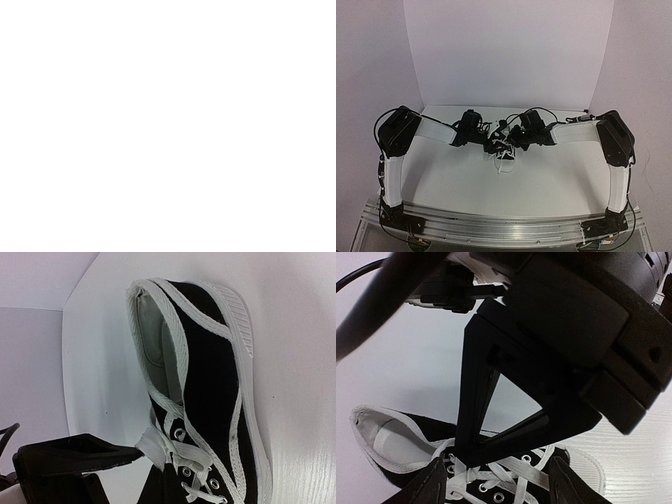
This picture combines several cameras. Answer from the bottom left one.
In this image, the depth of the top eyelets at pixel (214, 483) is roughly 10.7 centimetres.
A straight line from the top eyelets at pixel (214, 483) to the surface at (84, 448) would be 10.1 centimetres long.
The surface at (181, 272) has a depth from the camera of 18.3 centimetres.
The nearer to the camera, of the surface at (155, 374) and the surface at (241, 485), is the surface at (241, 485).
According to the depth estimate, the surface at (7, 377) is 43.6 centimetres from the camera.
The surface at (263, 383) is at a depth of 13.1 centimetres.
